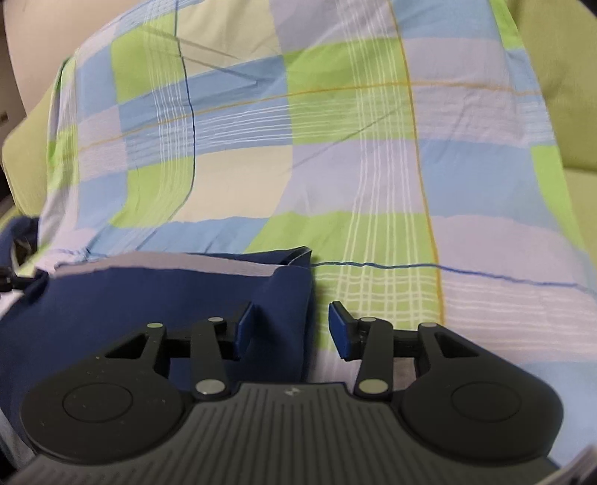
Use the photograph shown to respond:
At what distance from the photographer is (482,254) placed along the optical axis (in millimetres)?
189

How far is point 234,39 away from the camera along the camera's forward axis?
343 mm

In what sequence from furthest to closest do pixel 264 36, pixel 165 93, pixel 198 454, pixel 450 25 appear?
pixel 165 93 > pixel 264 36 > pixel 450 25 > pixel 198 454

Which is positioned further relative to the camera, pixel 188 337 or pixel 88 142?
pixel 88 142

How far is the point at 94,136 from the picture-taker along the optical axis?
467 millimetres

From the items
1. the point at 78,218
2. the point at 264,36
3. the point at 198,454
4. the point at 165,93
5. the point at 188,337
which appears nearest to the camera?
the point at 198,454

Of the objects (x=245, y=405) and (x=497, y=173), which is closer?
(x=245, y=405)

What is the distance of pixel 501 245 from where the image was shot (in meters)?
0.190

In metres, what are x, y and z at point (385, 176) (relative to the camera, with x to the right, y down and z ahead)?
(0.113, -0.074, 0.317)

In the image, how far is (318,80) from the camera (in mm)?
343

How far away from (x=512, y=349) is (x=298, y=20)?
1.451ft

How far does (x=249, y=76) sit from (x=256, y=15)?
10.3 cm

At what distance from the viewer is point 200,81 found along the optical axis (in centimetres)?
39.0

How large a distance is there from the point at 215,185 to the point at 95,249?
22.2 cm

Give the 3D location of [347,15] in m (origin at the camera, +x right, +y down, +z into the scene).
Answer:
(0.076, -0.304, 0.283)

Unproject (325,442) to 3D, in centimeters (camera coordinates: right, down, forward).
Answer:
(0.6, 3.9, 4.2)

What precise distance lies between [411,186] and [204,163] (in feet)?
1.046

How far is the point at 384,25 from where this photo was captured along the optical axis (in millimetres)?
273

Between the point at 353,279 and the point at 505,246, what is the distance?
143 millimetres

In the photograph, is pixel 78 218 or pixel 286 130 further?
pixel 78 218

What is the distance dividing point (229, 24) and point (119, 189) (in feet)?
1.245

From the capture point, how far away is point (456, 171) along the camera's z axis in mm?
285

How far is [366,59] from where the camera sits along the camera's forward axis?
0.997 ft
